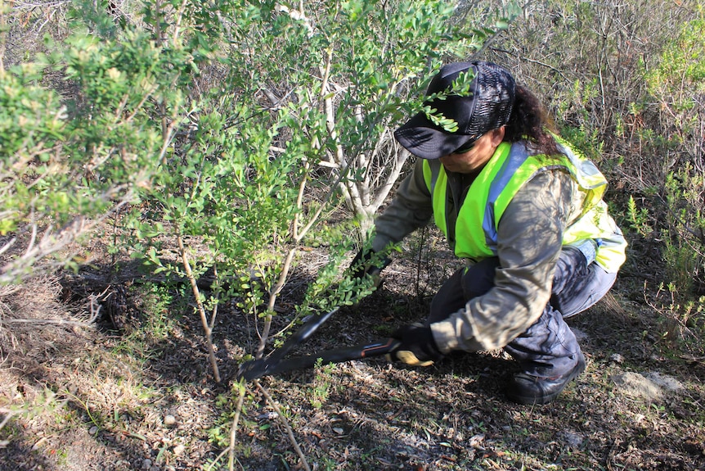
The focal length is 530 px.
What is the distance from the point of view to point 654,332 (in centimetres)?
306

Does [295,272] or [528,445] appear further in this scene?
[295,272]

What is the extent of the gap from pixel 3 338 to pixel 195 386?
0.86 meters

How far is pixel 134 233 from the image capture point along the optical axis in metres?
2.30

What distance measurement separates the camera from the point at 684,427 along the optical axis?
238cm

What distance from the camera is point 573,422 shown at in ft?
7.99

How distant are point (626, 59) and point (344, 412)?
152 inches

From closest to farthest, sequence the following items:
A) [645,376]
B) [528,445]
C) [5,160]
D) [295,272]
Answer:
[5,160], [528,445], [645,376], [295,272]

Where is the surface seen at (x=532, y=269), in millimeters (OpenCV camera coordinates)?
(723, 134, 2129)

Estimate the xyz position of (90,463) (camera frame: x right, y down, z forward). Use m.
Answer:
(-1.06, 0.92, 2.14)

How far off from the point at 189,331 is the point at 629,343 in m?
2.47

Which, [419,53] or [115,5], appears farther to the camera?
[115,5]

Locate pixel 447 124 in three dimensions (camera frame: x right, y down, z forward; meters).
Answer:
(0.35, -0.41, 1.98)

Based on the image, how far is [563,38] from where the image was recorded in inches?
197

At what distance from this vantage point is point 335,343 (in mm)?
2959

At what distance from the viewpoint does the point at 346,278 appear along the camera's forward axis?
2266 millimetres

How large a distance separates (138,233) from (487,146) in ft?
4.70

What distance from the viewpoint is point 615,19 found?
178 inches

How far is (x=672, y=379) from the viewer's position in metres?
2.68

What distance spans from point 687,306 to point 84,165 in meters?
2.75

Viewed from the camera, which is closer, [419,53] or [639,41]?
[419,53]

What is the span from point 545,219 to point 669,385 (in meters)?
1.25

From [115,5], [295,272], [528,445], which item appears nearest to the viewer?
[528,445]
